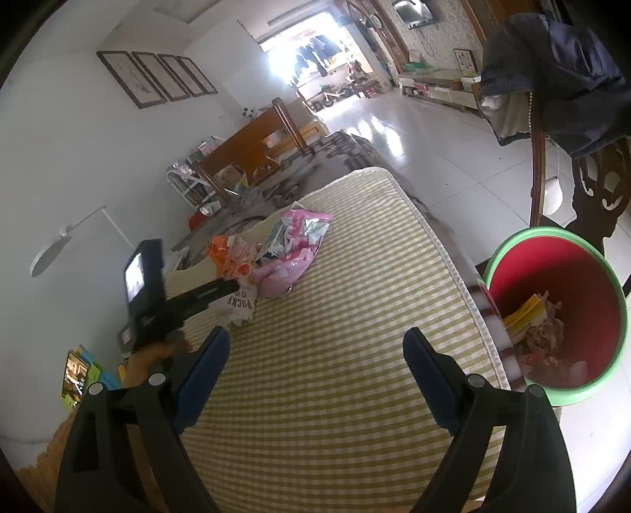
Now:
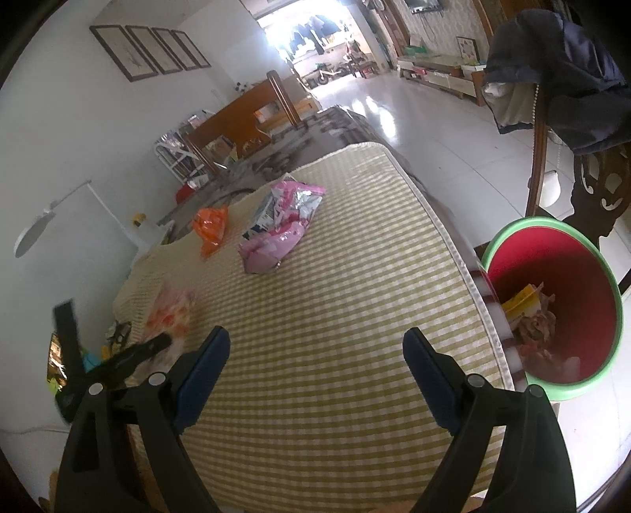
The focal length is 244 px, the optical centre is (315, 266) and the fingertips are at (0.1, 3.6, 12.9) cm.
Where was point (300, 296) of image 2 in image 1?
[311, 318]
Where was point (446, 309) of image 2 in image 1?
[446, 324]
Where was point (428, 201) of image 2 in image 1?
[429, 222]
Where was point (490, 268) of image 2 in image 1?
[492, 281]
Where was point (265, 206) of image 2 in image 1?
[276, 234]
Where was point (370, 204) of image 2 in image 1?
[374, 228]
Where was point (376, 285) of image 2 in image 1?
[381, 305]
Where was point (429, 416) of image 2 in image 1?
[431, 423]
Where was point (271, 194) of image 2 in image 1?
[281, 222]
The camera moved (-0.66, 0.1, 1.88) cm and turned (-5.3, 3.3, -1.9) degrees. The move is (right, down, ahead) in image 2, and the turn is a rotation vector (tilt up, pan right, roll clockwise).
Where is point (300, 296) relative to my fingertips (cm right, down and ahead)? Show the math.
Same point in image 1: (311, 318)
Lens distortion: small
Without the rotation = (311, 318) rotated by (5.3, -3.3, 1.9) degrees = (296, 295)
Parallax in x = 296 - 300 = -4 px, too small to triangulate
Estimated depth ~ 26.8 cm
Right of the camera = (x - centre x) * depth / focal length = (300 - 315) * 26.8 / 244 = -1.6 cm
Down from the camera = (y - centre y) * depth / focal length = (296 - 266) * 26.8 / 244 = 3.3 cm
From the fingertips = (right, down, depth) - fingertips = (-1.6, 3.3, 26.8) - (0.1, 3.6, 12.9) = (-1.7, -0.3, 13.9) cm
Between the fingers? no
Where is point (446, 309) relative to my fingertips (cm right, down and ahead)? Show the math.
Same point in image 1: (446, 324)
Lens distortion: noticeable, but triangulation still works here
Without the rotation = (446, 324) rotated by (5.3, -3.3, 1.9) degrees = (425, 303)
Parallax in x = 425 - 446 = -21 px
Pixels from centre = 425 - 315 = 110 px
Depth = (focal length * move right - pixels from centre * move ahead) / parallax = (244 * (-0.66) - 110 * 1.88) / (-21) = (-161.04 - 206.8) / (-21) = -367.84 / (-21) = 17.5 cm
Right of the camera ~ 10.6 cm
Down from the camera ~ 3.5 cm
From the fingertips = (right, down, depth) - fingertips = (10.6, 3.5, 17.5) - (0.1, 3.6, 12.9) = (10.5, -0.1, 4.6) cm
Between the fingers? no
